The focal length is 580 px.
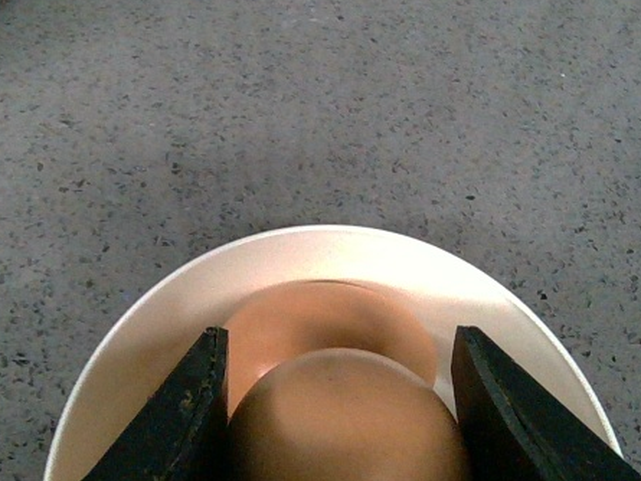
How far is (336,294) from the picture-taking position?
139 millimetres

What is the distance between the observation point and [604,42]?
0.848ft

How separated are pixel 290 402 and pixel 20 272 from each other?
13.4 centimetres

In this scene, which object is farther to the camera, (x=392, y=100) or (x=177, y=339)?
(x=392, y=100)

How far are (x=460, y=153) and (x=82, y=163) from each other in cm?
14.1

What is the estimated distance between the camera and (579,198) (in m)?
0.21

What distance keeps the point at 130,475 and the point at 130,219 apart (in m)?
0.14

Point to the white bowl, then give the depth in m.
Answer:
(131,363), 0.127 m

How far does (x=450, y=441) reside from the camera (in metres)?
0.09

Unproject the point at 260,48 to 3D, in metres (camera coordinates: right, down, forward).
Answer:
(-0.026, -0.082, 0.242)

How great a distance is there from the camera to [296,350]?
0.13 m

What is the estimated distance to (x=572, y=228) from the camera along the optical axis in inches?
8.11

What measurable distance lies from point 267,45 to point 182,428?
20.2cm

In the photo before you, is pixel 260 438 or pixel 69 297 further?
pixel 69 297

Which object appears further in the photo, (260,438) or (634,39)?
(634,39)

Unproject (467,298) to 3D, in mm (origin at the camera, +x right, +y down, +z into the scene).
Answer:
(35, 14, 140)

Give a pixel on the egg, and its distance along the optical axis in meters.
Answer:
(344, 457), 0.080 meters

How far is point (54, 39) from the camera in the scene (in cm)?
23.7

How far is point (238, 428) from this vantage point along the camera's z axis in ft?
0.29
